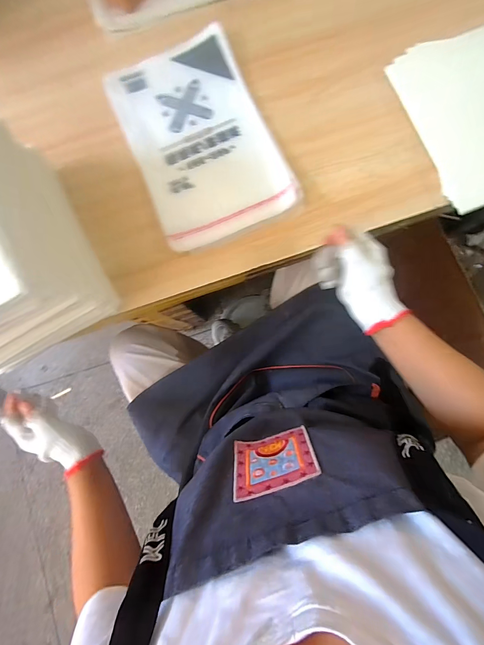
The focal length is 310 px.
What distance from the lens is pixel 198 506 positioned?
0.269 metres

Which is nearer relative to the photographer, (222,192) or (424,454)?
(424,454)

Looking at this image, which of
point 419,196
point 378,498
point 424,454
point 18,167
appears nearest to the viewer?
point 378,498

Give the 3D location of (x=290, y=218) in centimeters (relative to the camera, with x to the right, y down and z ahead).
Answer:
(7.5, -15.8, 46.7)

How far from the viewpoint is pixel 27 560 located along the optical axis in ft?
3.837

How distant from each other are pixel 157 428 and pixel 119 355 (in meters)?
0.158

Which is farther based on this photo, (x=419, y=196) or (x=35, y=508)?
(x=35, y=508)

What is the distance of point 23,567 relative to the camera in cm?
116.1

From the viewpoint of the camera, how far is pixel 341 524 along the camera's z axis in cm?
21.1

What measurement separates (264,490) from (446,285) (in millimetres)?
814

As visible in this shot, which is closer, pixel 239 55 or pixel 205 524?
pixel 205 524

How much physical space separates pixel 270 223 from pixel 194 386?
31.2 centimetres

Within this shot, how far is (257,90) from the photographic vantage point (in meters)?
0.500

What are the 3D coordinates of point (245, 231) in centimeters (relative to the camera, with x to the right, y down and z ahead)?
(0.6, -14.0, 47.2)

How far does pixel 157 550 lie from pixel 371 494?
6.97 inches

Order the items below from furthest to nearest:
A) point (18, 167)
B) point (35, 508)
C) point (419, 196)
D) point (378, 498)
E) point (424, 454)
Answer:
1. point (35, 508)
2. point (419, 196)
3. point (18, 167)
4. point (424, 454)
5. point (378, 498)

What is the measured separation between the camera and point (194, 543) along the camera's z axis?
240mm

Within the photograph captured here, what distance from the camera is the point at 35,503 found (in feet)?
4.023

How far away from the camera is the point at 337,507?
22.6cm

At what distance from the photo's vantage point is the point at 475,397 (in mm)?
345

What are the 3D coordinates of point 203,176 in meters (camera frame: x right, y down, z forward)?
(-0.061, -0.231, 0.484)

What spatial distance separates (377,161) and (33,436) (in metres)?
0.650

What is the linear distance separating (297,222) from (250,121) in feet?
0.576
